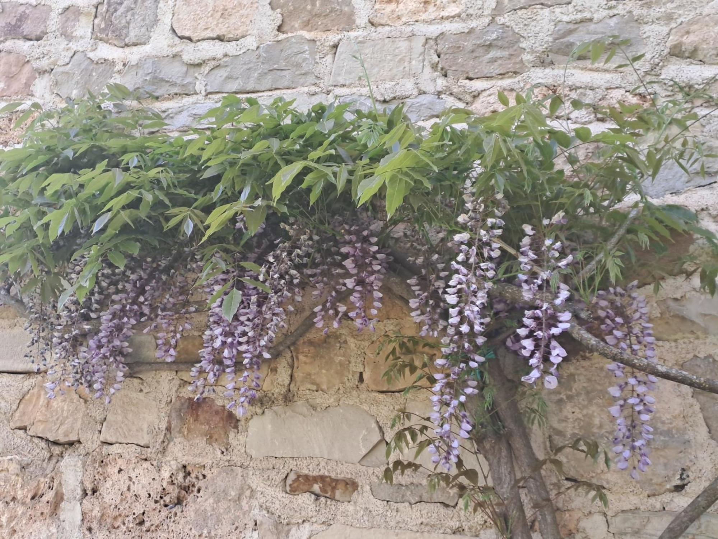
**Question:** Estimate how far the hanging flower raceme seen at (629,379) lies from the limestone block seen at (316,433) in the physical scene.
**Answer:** About 0.57 m, straight-line.

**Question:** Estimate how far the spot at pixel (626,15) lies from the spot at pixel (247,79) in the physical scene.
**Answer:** About 0.79 m, straight-line.

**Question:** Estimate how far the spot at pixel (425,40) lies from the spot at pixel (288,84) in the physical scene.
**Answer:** About 0.30 m, straight-line.

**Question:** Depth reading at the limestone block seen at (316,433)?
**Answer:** Looks like 1.46 m.

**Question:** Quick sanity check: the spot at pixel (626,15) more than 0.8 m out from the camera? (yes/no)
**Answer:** yes

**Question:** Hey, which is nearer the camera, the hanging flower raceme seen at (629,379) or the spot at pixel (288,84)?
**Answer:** The hanging flower raceme seen at (629,379), by the look of it.

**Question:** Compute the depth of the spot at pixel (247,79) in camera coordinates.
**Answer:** Its depth is about 1.70 m.

